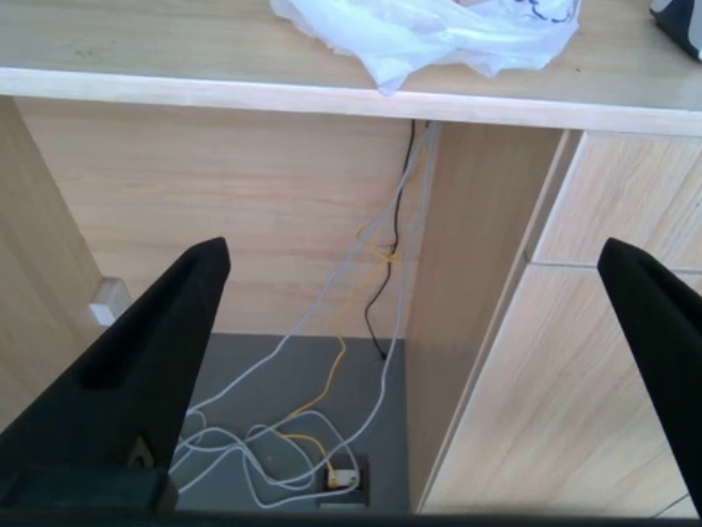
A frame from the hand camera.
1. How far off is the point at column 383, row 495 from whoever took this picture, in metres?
1.090 metres.
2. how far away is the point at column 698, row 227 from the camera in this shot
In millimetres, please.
393 millimetres.
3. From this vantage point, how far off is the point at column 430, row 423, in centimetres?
85.0 centimetres.
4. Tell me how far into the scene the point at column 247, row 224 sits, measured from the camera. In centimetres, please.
108.8 centimetres.
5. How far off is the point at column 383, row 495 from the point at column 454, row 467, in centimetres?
39.6 centimetres.
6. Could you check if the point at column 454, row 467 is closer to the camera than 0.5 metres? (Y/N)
N.
